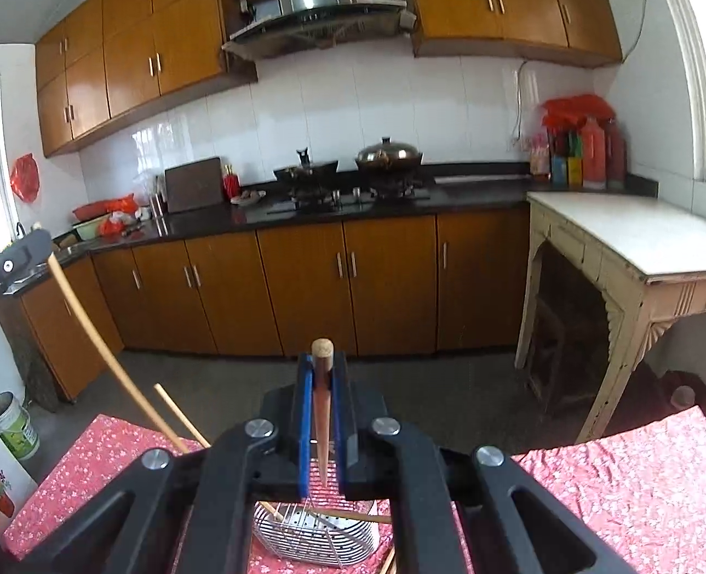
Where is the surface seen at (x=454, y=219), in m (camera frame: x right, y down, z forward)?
(0.405, -0.264, 1.271)

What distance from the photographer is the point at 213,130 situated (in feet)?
5.67

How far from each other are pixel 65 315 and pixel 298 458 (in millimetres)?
1989

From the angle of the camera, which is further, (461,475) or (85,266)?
(85,266)

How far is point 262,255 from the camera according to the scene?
1420 mm

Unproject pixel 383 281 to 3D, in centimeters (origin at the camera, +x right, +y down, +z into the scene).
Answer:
(12.7, -2.3, 142.1)

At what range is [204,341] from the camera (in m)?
1.69

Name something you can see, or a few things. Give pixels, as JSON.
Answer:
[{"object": "white-topped side table", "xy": [652, 235]}, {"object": "bucket", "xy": [13, 424]}, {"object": "red floral tablecloth", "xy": [624, 498]}, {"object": "wire basket", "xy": [317, 534]}, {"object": "darker chopstick", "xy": [321, 416]}]

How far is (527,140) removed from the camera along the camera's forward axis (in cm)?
158.7

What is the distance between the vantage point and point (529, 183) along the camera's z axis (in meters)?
1.48

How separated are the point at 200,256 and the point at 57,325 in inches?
36.93

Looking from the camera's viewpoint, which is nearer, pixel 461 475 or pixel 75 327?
pixel 461 475

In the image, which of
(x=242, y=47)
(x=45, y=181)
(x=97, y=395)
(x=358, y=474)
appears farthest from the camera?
(x=45, y=181)

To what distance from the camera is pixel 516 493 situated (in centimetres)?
5.8

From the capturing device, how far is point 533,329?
1.28m

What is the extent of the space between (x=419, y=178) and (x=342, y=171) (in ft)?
1.39

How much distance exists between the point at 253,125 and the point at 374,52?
2.611 feet

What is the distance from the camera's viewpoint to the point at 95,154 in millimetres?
1831
